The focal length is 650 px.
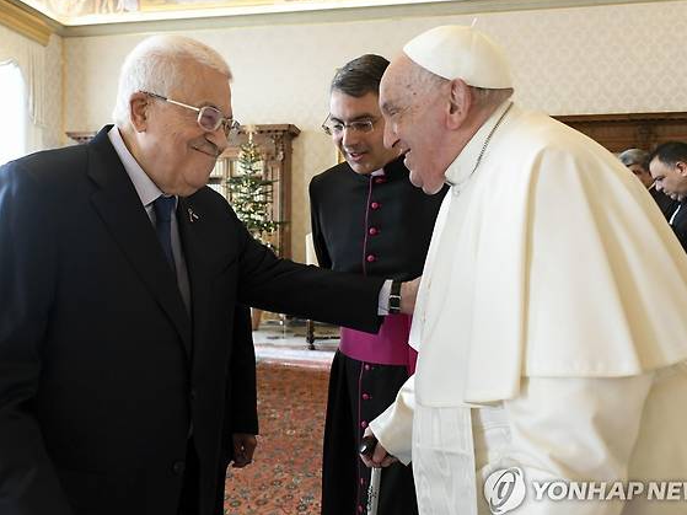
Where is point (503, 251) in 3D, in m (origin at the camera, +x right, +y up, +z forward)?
(0.32, 0.01, 1.30)

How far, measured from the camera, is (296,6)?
35.0 feet

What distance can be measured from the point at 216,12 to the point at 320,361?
6.35 meters

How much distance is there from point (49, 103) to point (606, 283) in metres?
11.8

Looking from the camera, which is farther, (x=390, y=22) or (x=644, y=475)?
(x=390, y=22)

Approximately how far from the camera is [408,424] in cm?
184

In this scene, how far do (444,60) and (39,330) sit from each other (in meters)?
1.13

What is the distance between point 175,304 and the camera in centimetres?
169

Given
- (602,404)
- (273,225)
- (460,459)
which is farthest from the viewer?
(273,225)

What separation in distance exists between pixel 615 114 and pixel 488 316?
30.6 feet

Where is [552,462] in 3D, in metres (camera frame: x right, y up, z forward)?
(0.36, -0.35, 1.13)

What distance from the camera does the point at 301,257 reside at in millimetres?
10992

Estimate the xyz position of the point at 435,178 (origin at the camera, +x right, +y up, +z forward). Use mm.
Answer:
(235, 201, 1672)

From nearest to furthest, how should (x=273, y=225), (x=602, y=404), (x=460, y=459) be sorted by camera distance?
(x=602, y=404), (x=460, y=459), (x=273, y=225)

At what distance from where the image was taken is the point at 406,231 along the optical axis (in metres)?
2.43

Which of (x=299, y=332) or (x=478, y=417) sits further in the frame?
(x=299, y=332)

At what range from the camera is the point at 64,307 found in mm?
1568

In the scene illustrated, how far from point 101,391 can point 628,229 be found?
127 centimetres

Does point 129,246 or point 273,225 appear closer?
point 129,246

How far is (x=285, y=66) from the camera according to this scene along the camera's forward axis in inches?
424

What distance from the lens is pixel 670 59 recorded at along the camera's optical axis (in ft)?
31.7

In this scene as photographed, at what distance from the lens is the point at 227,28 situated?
10960 millimetres

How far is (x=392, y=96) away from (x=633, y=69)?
31.2ft
